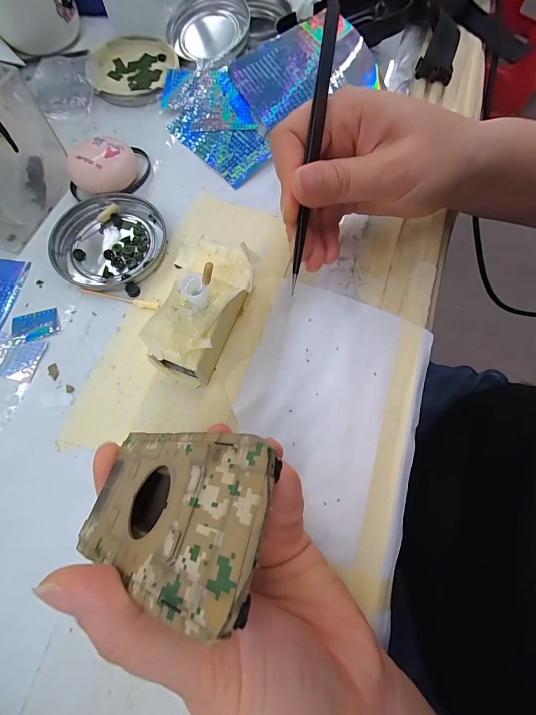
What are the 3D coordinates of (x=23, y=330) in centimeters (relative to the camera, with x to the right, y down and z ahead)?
(-16.2, -1.8, 21.1)

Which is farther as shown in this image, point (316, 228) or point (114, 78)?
point (114, 78)

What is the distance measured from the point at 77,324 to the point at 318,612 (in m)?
0.210

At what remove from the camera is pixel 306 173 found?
0.152 m

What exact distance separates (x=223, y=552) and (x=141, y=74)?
0.392m

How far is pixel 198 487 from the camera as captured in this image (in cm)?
9.7

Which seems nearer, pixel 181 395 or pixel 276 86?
pixel 181 395

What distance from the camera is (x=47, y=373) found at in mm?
201

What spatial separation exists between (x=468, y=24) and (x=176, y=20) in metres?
0.281

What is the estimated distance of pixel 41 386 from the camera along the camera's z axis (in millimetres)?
198

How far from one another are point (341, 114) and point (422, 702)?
27.4 centimetres

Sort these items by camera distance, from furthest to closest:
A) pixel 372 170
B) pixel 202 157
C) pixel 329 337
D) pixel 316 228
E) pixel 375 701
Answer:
1. pixel 202 157
2. pixel 329 337
3. pixel 316 228
4. pixel 372 170
5. pixel 375 701

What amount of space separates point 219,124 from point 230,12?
0.482 ft

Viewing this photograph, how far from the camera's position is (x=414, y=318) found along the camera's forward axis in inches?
8.37

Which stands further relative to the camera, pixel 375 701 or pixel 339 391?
pixel 339 391

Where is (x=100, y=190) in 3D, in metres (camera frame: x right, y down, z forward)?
(-0.124, -0.123, 0.237)

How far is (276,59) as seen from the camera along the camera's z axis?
10.49 inches

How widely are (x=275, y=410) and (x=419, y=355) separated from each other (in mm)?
100

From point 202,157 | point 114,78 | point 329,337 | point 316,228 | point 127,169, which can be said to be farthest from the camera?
point 114,78

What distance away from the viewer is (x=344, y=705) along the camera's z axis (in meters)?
0.104

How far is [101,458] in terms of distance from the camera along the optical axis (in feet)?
0.490

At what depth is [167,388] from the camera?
7.83 inches

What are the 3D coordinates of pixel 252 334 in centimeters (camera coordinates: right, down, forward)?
(-1.0, -1.5, 21.1)
